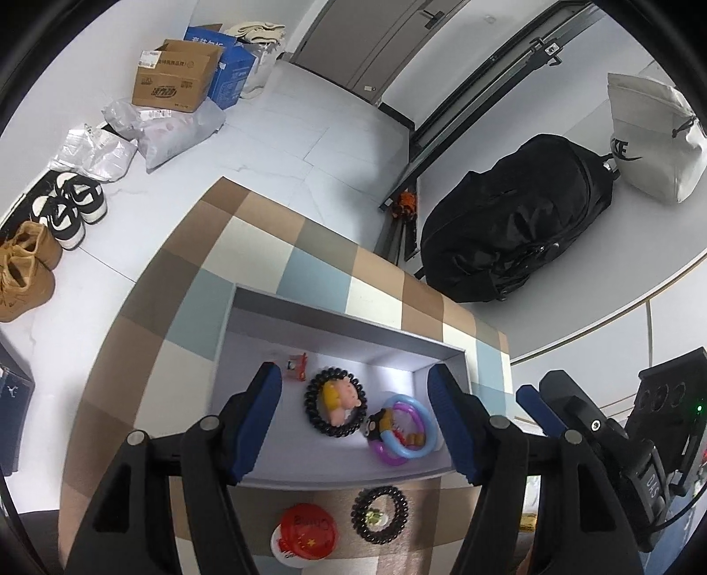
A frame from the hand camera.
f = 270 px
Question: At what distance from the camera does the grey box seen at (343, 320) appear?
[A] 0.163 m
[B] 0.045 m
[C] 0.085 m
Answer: [A]

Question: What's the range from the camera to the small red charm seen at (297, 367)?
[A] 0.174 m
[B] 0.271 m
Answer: [A]

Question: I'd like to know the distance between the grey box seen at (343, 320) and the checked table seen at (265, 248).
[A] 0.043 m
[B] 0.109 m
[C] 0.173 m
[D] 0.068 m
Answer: [B]

